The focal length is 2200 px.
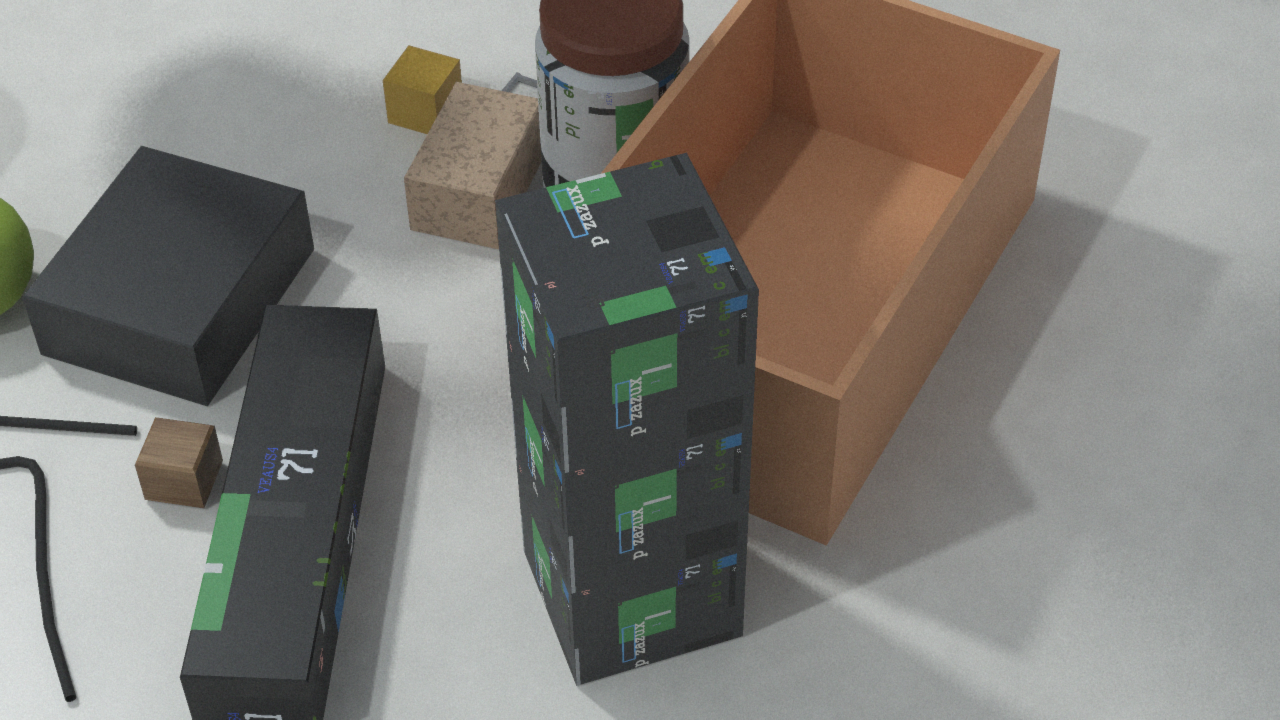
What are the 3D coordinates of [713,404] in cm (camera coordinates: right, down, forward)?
(2.4, 1.5, 72.5)

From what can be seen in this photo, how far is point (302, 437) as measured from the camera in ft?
2.800

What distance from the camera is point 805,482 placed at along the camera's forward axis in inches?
33.14

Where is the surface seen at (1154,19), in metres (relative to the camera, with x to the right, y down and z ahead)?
(0.250, -0.166, 1.071)

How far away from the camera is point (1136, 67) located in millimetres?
1048

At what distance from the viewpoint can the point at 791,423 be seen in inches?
32.31

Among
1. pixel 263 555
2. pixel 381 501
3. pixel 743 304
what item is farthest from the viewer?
pixel 381 501

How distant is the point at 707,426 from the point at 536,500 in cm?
9.3

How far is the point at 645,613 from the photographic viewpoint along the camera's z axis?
0.801 metres

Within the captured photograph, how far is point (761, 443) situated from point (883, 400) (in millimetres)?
56

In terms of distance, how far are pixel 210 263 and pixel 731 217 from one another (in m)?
0.230

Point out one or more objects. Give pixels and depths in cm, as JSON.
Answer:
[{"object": "cube", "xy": [419, 87], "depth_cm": 100.4}]

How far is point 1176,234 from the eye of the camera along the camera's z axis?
3.197 ft

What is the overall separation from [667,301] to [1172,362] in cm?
32.2

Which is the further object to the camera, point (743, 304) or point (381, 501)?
point (381, 501)

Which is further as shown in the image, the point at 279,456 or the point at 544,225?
the point at 279,456

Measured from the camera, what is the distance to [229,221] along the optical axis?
3.058 ft

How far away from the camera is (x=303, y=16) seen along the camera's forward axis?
1.078m
